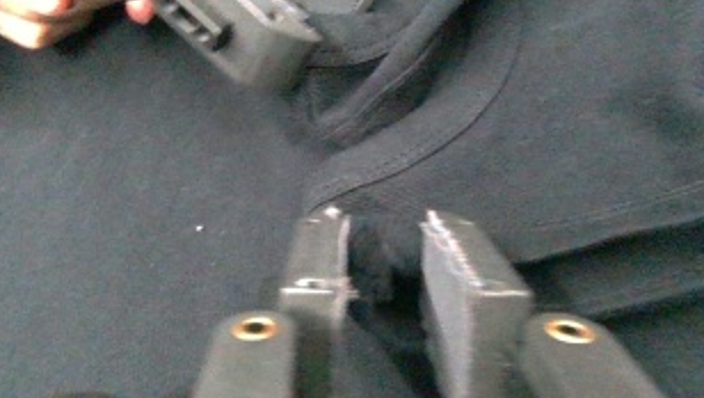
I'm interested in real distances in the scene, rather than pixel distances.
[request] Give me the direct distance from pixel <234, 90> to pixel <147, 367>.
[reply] about 9.5cm
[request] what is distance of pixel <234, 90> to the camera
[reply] about 17.5cm
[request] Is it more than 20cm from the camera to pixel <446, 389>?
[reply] no
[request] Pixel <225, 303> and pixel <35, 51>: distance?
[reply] about 15.7cm
